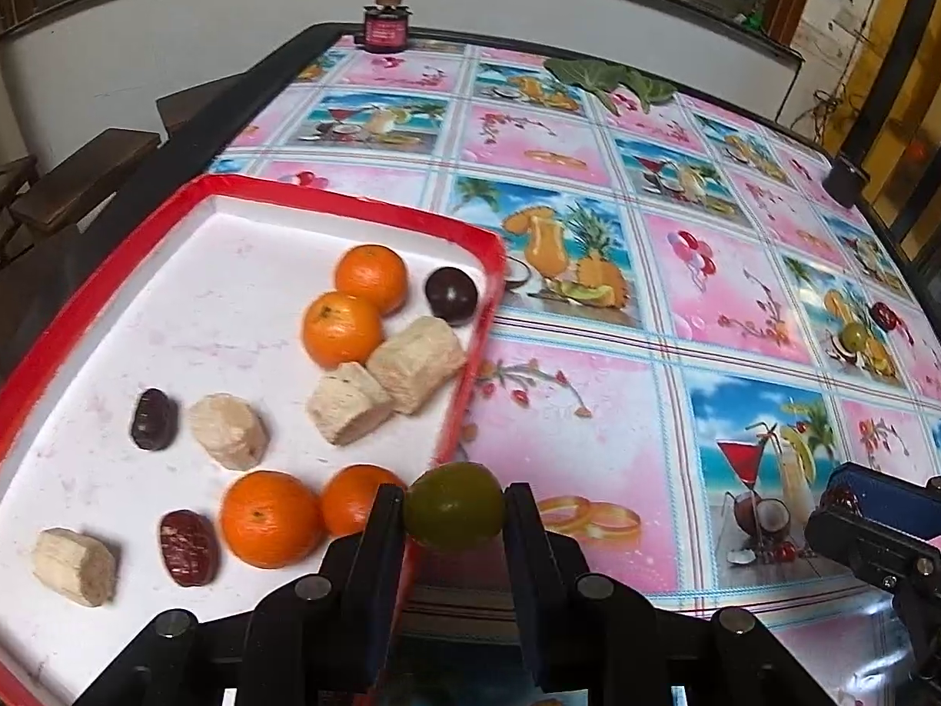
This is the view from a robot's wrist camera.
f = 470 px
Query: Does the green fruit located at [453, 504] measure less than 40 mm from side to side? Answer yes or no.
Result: Yes.
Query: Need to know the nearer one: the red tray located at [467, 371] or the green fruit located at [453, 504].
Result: The green fruit.
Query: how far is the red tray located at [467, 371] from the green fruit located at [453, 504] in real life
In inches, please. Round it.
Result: 4 in.
